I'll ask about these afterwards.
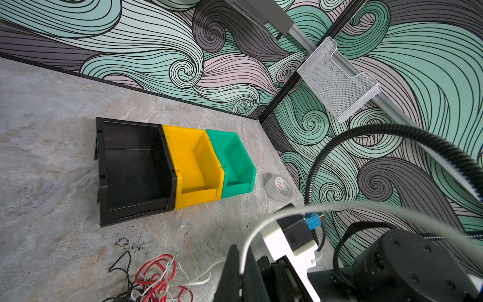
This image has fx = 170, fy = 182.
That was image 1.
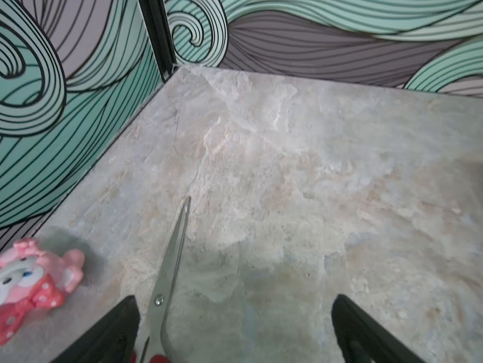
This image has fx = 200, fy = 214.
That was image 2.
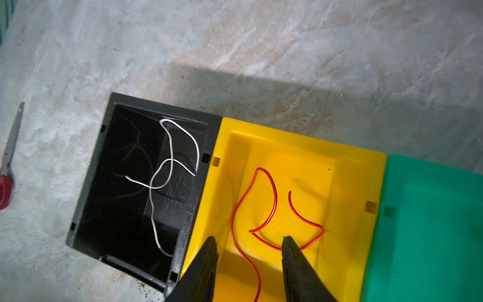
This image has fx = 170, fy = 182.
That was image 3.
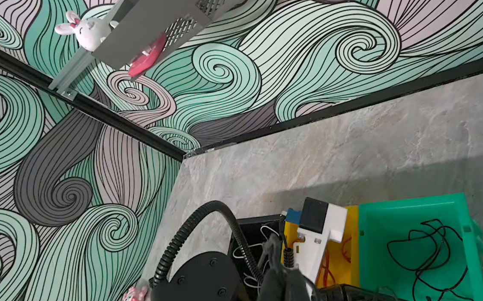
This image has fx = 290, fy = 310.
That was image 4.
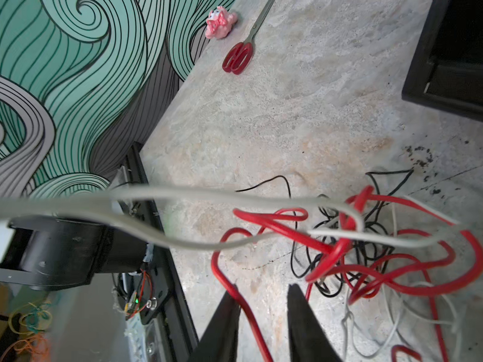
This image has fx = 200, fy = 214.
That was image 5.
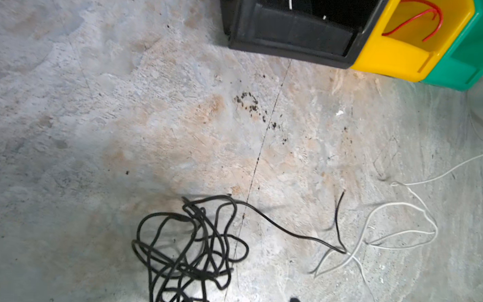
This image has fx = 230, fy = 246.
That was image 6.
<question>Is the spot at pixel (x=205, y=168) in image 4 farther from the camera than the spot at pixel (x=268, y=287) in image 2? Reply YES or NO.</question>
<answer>YES.</answer>
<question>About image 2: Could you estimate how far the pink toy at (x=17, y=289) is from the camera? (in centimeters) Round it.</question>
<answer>12cm.</answer>
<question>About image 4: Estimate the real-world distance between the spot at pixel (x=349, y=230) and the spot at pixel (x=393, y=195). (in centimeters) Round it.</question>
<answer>8cm.</answer>
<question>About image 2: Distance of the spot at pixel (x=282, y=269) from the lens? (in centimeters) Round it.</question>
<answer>17cm.</answer>
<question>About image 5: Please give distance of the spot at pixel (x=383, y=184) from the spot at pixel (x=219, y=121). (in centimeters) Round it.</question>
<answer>26cm.</answer>
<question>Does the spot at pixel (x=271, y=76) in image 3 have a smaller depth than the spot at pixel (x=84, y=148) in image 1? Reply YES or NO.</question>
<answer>YES.</answer>
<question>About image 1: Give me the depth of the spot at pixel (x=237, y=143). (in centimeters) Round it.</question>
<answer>55cm.</answer>
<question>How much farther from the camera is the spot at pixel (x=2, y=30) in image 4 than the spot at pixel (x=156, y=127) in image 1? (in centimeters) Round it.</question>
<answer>30cm.</answer>
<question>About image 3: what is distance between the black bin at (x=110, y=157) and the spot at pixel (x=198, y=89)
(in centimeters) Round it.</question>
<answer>13cm.</answer>
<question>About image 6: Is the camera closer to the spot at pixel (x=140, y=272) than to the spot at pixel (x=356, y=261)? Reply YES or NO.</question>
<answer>YES.</answer>
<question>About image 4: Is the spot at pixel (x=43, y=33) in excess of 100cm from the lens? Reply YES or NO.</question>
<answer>NO.</answer>
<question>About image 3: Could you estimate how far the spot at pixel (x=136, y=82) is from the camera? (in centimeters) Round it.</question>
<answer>26cm.</answer>
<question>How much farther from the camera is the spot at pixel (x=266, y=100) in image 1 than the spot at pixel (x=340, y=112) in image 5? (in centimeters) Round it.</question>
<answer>69cm.</answer>
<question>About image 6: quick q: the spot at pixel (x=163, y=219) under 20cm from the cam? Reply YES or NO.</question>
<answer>YES.</answer>
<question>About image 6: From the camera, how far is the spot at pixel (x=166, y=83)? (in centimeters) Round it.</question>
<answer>16cm.</answer>
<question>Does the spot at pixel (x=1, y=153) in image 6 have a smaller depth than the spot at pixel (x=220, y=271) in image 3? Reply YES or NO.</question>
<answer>YES.</answer>
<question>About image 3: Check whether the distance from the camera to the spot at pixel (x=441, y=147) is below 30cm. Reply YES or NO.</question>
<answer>YES.</answer>
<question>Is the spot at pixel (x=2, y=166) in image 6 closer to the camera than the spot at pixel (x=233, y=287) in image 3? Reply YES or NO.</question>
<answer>YES.</answer>
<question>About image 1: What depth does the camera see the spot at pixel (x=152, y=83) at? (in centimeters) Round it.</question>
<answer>58cm.</answer>
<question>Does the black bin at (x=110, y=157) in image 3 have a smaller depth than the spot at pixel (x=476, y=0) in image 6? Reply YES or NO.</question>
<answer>YES.</answer>
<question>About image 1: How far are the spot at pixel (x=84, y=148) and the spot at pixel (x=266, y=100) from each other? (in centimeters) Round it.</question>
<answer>76cm.</answer>
